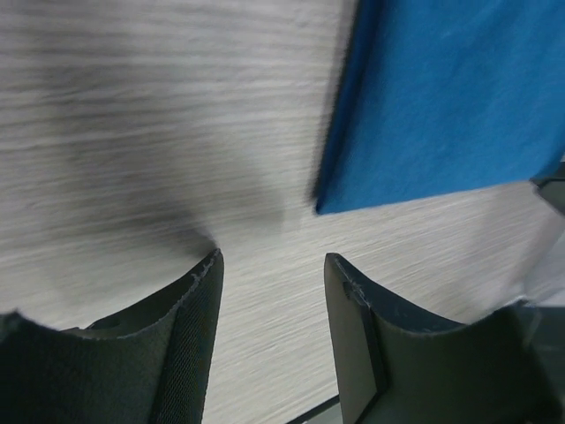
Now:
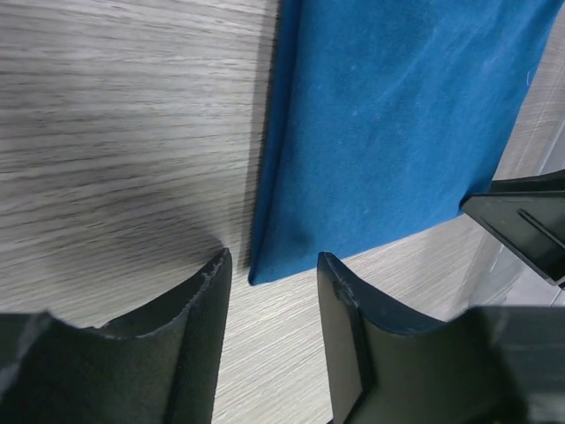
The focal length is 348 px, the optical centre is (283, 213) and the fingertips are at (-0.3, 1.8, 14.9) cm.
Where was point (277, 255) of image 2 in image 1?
[346, 185]
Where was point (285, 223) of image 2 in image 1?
[360, 148]
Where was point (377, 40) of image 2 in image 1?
out of view
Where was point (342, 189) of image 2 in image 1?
[421, 119]
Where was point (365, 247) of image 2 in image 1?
[434, 191]
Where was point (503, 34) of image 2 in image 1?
out of view
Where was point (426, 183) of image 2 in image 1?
[509, 128]
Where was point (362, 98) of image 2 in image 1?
[457, 16]
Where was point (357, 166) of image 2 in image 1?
[439, 96]
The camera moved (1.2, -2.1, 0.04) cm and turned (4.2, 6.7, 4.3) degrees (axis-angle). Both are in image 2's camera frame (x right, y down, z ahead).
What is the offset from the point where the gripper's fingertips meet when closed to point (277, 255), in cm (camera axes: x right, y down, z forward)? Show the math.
In image 1: (346, 185)
Lens distortion: small
Corrected for the turn = (346, 185) rotated by (-4.2, -6.7, -4.3) degrees = (303, 208)
Shift in y = 208 − 255 = -47 px
Pixels from centre = 208 − 213 = -5 px
Depth = (focal length × move down − pixels from centre × move ahead) / shift = (348 × (-2.1) − (-5) × 0.04) / (-47) = (-730.8 − (-0.2)) / (-47) = -730.6 / (-47) = 15.5 cm
Right of the camera = (x − centre x) × depth / focal length = (277 − 283) × 15.5 / 348 = -0.3 cm
Down from the camera = (y − centre y) × depth / focal length = (255 − 213) × 15.5 / 348 = 1.9 cm
From the fingertips = (right, down, depth) − fingertips = (-0.3, 1.9, 15.5) − (-0.3, 1.8, 14.9) = (0.0, 0.1, 0.6) cm
Between the fingers? yes
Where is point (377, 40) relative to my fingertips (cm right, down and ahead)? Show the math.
In image 1: out of view, so can't triangulate
Estimated depth ≈ 13.8 cm
Right of the camera ≈ 3.8 cm
Down from the camera ≈ -7.0 cm
From the fingertips = (right, down, depth) − fingertips = (3.8, -7.0, 13.8) − (-0.3, 1.8, 14.9) = (4.1, -8.8, -1.1) cm
Between the fingers? no
